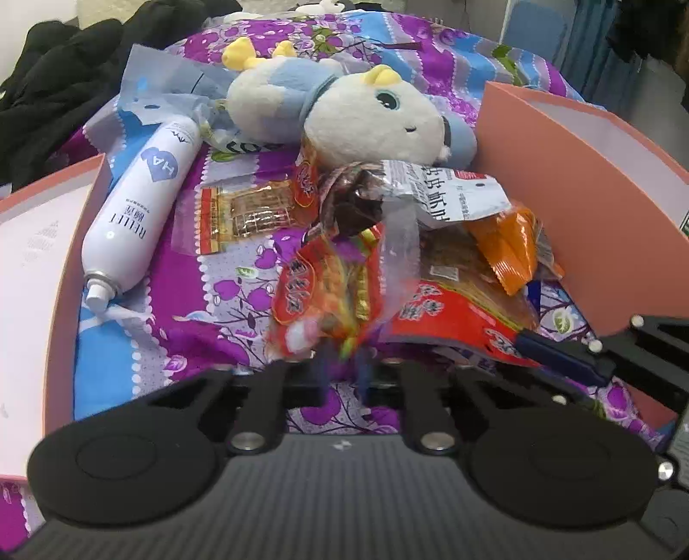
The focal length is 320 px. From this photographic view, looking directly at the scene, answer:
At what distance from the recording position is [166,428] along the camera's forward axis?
0.06 metres

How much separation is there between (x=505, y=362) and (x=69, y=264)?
0.30m

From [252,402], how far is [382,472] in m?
0.04

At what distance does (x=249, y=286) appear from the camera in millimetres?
221

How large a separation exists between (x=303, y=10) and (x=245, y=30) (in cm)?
99.0

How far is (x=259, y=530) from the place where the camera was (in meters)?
0.04

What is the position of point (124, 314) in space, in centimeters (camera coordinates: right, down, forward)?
(-14.7, 3.0, 17.8)

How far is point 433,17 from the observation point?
1527 mm

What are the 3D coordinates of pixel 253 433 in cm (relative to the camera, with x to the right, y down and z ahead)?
(-2.0, 3.5, 6.2)

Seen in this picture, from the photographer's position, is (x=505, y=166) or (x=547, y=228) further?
(x=505, y=166)

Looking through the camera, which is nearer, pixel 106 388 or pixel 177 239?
pixel 106 388

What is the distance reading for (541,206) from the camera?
24.4 centimetres

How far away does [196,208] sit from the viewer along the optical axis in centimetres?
27.0

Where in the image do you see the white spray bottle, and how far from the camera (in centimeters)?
(140,211), 20.8 centimeters

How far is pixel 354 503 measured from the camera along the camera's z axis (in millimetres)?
43

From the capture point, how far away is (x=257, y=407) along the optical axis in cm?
7.2

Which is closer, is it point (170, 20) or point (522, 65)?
point (170, 20)

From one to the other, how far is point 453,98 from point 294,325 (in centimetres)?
55.8
